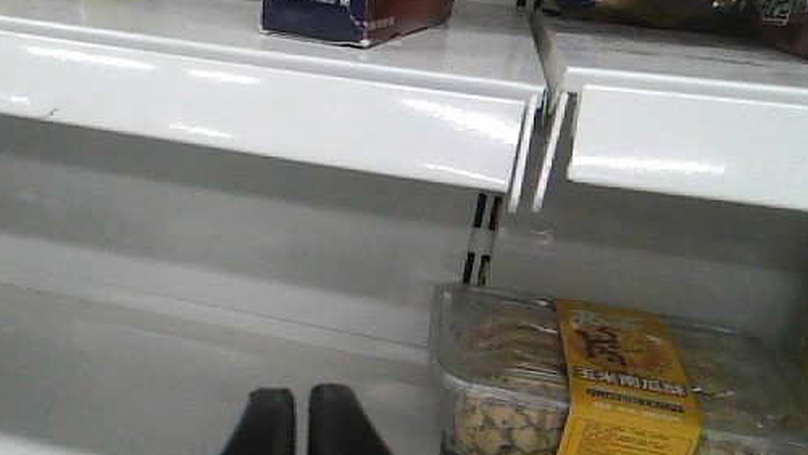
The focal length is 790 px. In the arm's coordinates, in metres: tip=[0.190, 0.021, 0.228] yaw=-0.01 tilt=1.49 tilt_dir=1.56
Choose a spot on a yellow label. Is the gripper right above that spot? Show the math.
Yellow label: pixel (613, 420)
Where the gripper would land: below the picture
Gap right in the picture ≈ 0.201 m
Gap up in the picture ≈ 0.280 m
Picture right, in the arm's axes = (cos(yaw), sin(yaw)) = (cos(-0.01), sin(-0.01)) = (1.000, -0.010)
Picture up, in the arm's axes = (-sin(yaw), cos(yaw)) = (0.010, 1.000)
Move = gap right × picture right + gap up × picture up = 0.201 × (1.000, -0.010) + 0.280 × (0.010, 1.000) = (0.204, 0.278) m
Target = tip + move = (0.190, 0.021) + (0.204, 0.278) = (0.394, 0.299) m
Length of the move = √(0.204² + 0.278²) = 0.345 m
Lined up (within 0.02 m)? 0.345 ≥ 0.02, so no
